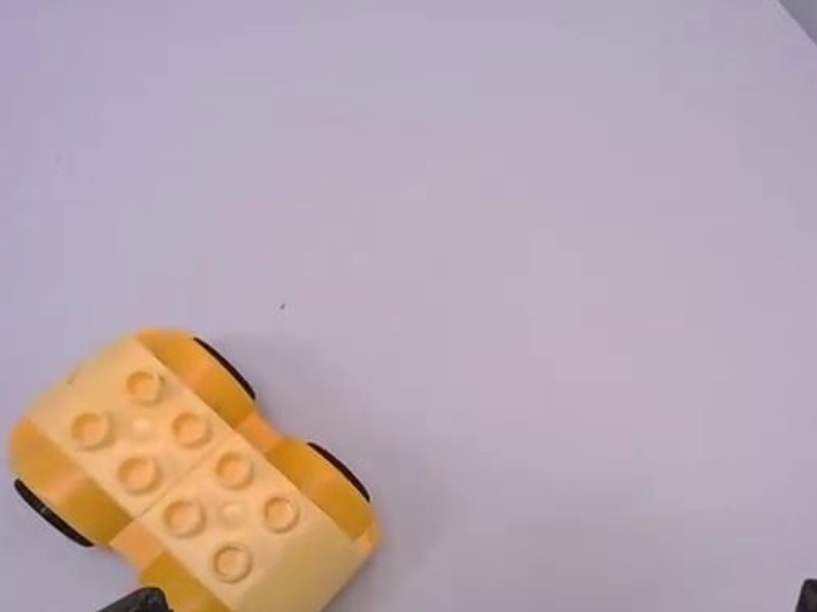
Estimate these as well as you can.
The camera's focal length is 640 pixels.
For the studded yellow block at (149, 452), the width is 2.0 in.
From one end to the other, the studded yellow block at (149, 452) is roughly 3.5 in.
The distance from the camera to the studded yellow block at (149, 452) is 6.1 in.
